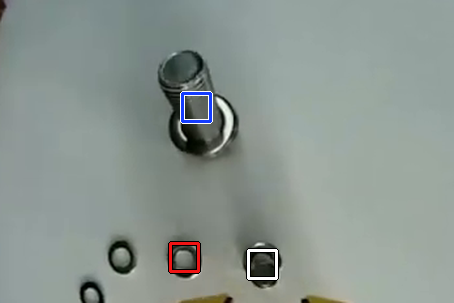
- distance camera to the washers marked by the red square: 139 millimeters.
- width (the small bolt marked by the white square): 19 millimeters.
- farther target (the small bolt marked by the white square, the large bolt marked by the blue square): The small bolt.
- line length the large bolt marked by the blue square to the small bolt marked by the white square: 83 millimeters.
